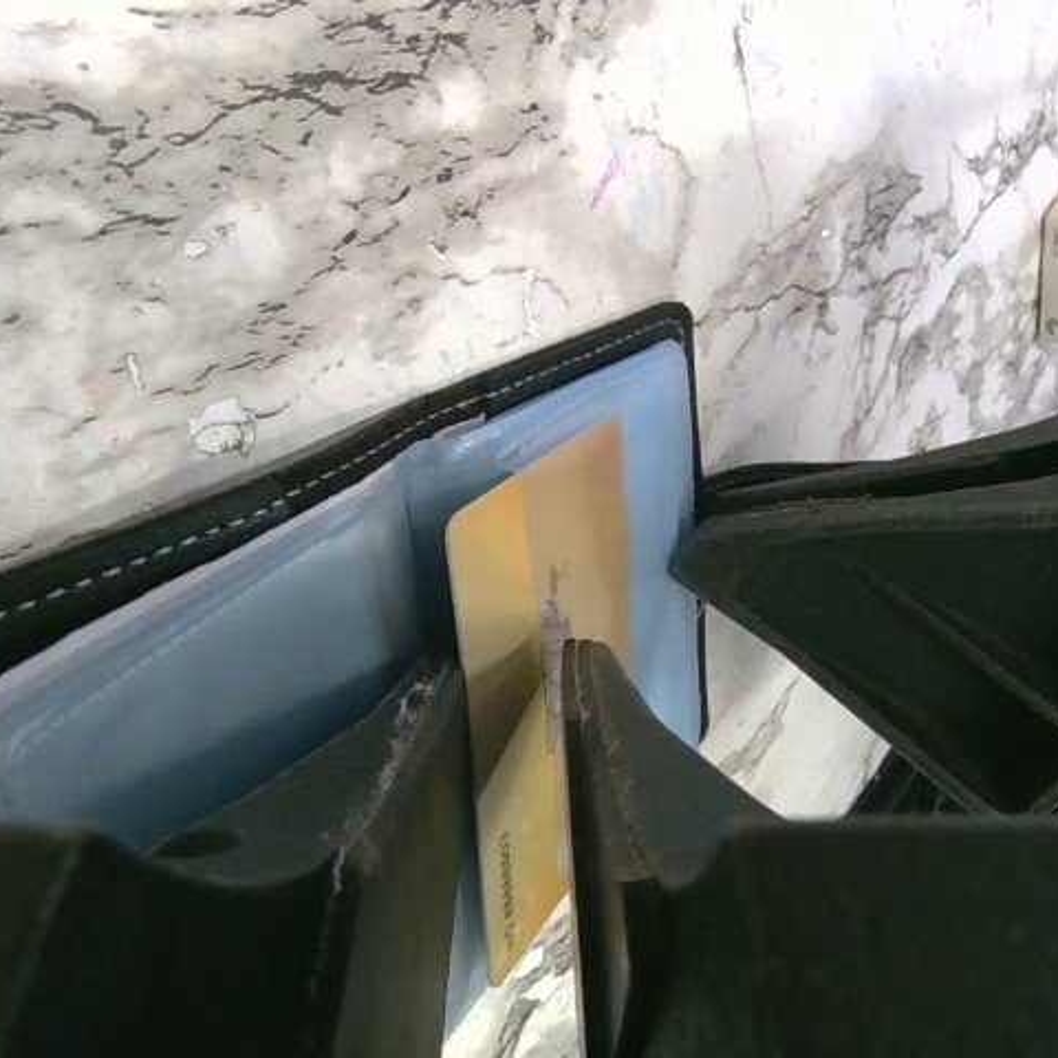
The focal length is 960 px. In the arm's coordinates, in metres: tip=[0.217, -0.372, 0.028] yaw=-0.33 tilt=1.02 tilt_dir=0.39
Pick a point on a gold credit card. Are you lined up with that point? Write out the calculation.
Gold credit card: at (538, 525)
Going straight down, the gripper lands at: (503, 655)
Gap right in the image: about 0.008 m
Gap up in the image: about 0.020 m
Image right, in the arm's axes = (cos(yaw), sin(yaw)) = (cos(-0.33), sin(-0.33)) = (0.946, -0.324)
Image up, in the arm's axes = (-sin(yaw), cos(yaw)) = (0.324, 0.946)
Move = gap right * image right + gap up * image up = 0.008 * (0.946, -0.324) + 0.020 * (0.324, 0.946) = (0.014, 0.016) m
Goal = tip + move = (0.217, -0.372) + (0.014, 0.016) = (0.231, -0.356) m
Length of the move = sqrt(0.014^2 + 0.016^2) = 0.021 m
Lined up (within 0.02 m)? 0.021 >= 0.02, so no
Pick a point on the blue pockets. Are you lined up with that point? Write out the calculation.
Blue pockets: at (201, 662)
Going straight down, the gripper lands at: (503, 655)
Gap right in the image: about -0.048 m
Gap up in the image: about 0.013 m
Image right, in the arm's axes = (cos(yaw), sin(yaw)) = (cos(-0.33), sin(-0.33)) = (0.946, -0.324)
Image up, in the arm's axes = (-sin(yaw), cos(yaw)) = (0.324, 0.946)
Move = gap right * image right + gap up * image up = -0.048 * (0.946, -0.324) + 0.013 * (0.324, 0.946) = (-0.041, 0.028) m
Goal = tip + move = (0.217, -0.372) + (-0.041, 0.028) = (0.176, -0.344) m
Length of the move = sqrt((-0.041)^2 + 0.028^2) = 0.050 m
Lined up (within 0.02 m)? 0.050 >= 0.02, so no
